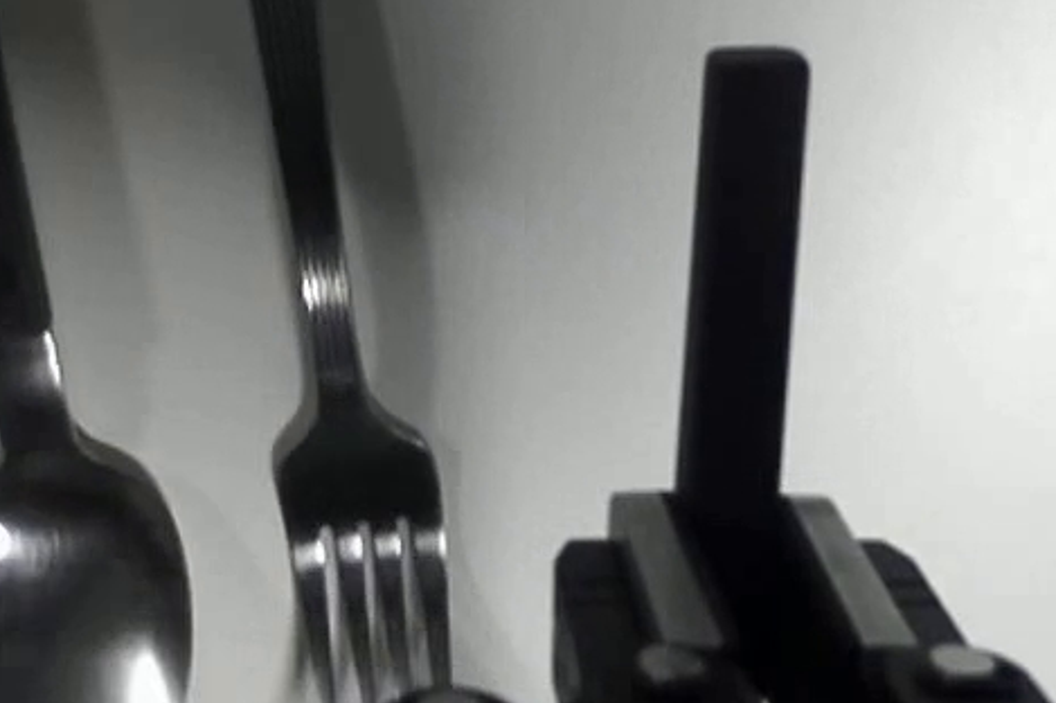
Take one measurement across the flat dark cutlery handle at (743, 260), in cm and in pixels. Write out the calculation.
Physical span ≈ 4.9 cm
Endpoints: (726, 521), (758, 47)
Apparent span = √((758 − 726)² + (521 − 47)²) = 475 px
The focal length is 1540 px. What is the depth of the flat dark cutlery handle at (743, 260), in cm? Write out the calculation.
Distance = focal length × physical span ÷ apparent span = 1540 × 4.9 ÷ 475 = 15.9 cm
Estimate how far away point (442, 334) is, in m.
0.244
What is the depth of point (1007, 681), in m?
0.122
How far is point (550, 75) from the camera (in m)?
0.227
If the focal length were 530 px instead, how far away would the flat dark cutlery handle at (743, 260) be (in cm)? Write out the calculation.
Distance = focal length × physical span ÷ apparent span = 530 × 4.9 ÷ 475 = 5.5 cm
